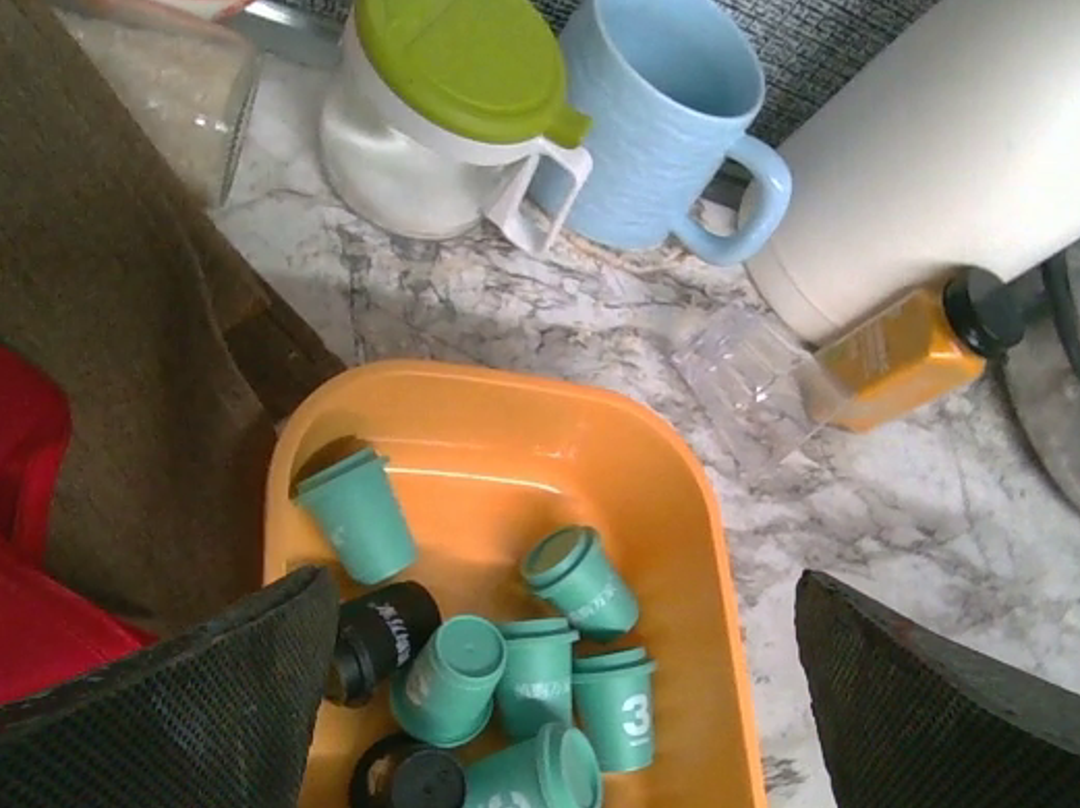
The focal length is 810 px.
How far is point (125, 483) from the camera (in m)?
0.252
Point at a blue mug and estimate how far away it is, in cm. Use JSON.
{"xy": [656, 112], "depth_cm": 33.9}
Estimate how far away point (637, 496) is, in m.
0.330
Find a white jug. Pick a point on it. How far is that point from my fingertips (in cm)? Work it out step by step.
Where the fingertips would meet: pixel (537, 585), depth ~ 15.0 cm
White jug: pixel (1029, 133), depth ~ 34.4 cm
Forward = object depth - fingertip depth = 34.4 - 15.0 = 19.4 cm
Right of the fingertips ~ 20.2 cm
Down from the fingertips ~ -17.0 cm
Total distance = sqrt(forward**2 + right**2 + down**2) = sqrt(19.4**2 + 20.2**2 + (-17.0)**2) = 32.8 cm
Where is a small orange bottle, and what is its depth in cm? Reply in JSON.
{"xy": [882, 365], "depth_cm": 41.2}
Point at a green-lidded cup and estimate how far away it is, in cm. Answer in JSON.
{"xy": [452, 92], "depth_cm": 29.3}
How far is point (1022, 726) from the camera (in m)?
0.077
